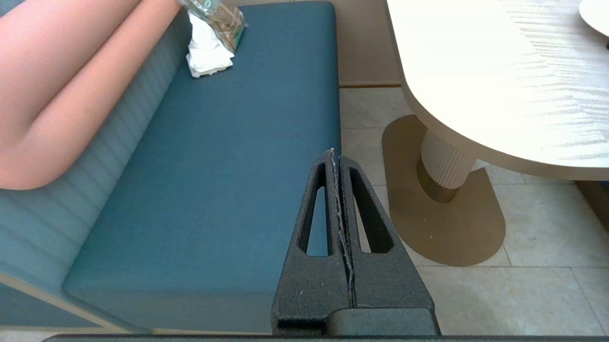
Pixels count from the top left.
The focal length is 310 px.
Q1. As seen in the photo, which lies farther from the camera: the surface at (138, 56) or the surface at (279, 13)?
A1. The surface at (279, 13)

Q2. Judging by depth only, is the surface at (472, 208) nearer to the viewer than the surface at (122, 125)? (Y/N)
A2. N

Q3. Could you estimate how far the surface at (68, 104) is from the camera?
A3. About 517 millimeters

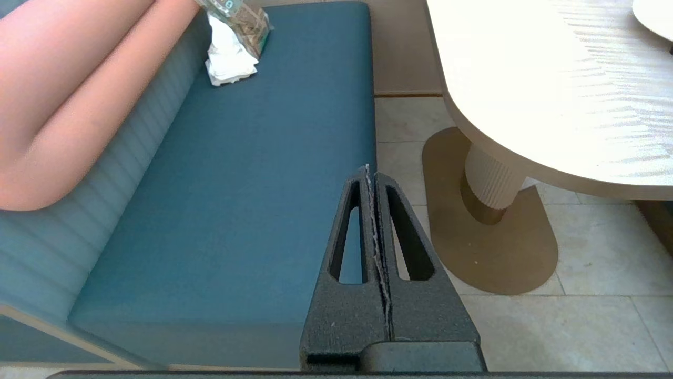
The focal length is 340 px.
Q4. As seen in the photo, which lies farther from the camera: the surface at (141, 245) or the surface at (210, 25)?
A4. The surface at (210, 25)

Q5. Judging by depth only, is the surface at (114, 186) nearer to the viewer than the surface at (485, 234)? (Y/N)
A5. Y

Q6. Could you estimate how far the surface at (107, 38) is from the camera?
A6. About 581 millimeters

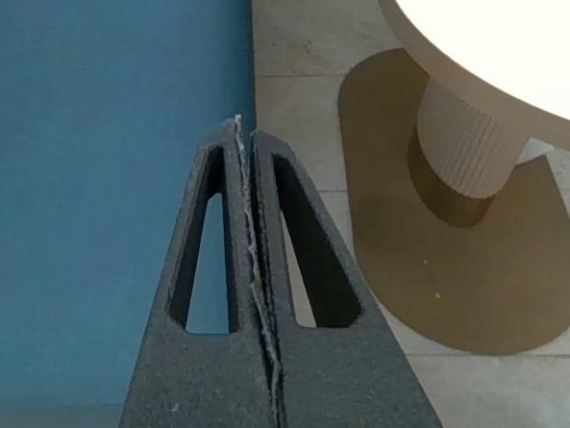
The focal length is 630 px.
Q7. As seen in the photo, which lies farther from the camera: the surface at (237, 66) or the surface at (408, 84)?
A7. The surface at (408, 84)

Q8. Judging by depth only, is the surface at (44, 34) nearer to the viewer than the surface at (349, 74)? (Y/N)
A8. Y

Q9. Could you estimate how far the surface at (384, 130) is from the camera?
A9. About 1220 millimeters

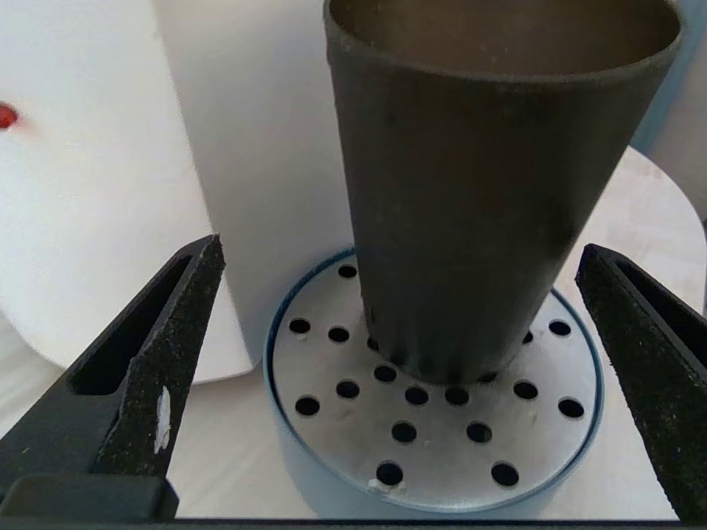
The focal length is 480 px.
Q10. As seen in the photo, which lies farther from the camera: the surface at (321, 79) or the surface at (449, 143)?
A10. The surface at (321, 79)

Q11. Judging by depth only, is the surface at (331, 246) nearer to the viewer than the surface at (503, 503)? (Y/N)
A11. N

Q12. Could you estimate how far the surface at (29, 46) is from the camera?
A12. About 113 millimeters

